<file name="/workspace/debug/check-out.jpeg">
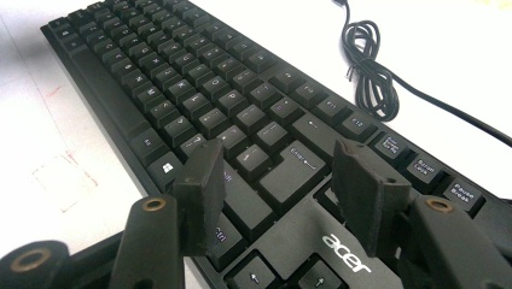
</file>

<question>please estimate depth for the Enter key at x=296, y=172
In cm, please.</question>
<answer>13.5 centimeters</answer>
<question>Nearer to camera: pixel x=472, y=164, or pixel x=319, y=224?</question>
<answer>Pixel x=319, y=224</answer>
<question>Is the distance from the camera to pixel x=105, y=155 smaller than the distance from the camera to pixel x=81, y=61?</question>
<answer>Yep</answer>
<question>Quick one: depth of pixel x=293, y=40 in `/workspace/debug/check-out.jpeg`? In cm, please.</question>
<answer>24.2 centimeters</answer>
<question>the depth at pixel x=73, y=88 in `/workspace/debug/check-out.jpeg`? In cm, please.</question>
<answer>21.5 centimeters</answer>
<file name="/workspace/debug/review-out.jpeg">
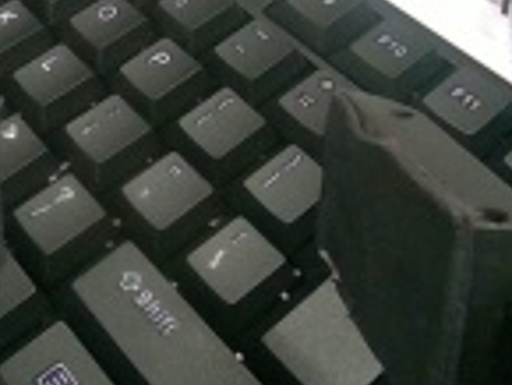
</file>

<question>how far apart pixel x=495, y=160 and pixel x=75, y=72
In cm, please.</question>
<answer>8.5 centimeters</answer>
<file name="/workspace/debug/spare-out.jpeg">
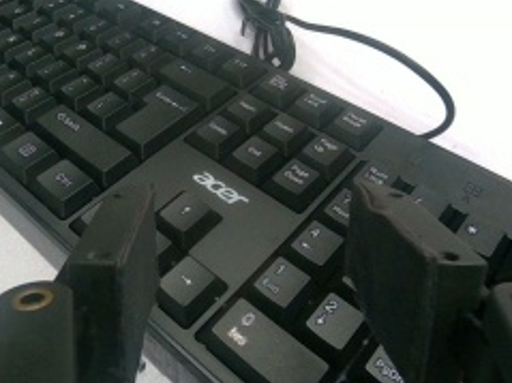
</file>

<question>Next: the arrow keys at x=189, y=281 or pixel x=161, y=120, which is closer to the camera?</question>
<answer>The arrow keys at x=189, y=281</answer>
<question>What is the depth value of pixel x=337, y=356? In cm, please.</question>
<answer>13.1 centimeters</answer>
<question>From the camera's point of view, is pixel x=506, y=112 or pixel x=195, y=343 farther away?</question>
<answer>Pixel x=506, y=112</answer>
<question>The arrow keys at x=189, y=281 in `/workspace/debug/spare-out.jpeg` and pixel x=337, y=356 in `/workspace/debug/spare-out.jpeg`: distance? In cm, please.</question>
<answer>4.7 centimeters</answer>
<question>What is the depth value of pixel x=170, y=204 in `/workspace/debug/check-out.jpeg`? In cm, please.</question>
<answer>6.7 centimeters</answer>
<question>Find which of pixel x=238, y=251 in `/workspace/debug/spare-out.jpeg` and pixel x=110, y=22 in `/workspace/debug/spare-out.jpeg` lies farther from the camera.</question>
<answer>Pixel x=110, y=22 in `/workspace/debug/spare-out.jpeg`</answer>
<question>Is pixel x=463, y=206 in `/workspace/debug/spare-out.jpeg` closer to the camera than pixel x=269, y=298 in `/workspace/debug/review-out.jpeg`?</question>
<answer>Nope</answer>
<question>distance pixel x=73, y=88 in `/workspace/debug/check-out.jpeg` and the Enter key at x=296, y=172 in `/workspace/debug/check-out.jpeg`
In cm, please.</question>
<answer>19.8 centimeters</answer>
